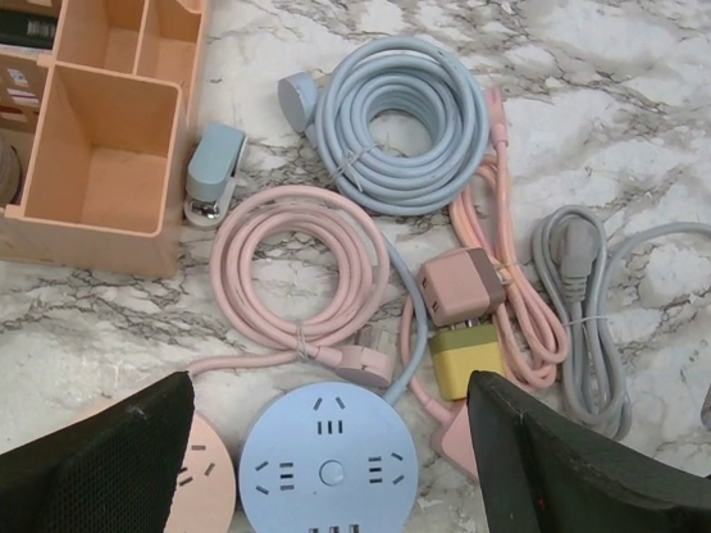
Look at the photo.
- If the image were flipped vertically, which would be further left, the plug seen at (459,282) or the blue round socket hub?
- the blue round socket hub
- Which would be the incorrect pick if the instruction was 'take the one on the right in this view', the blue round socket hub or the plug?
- the blue round socket hub
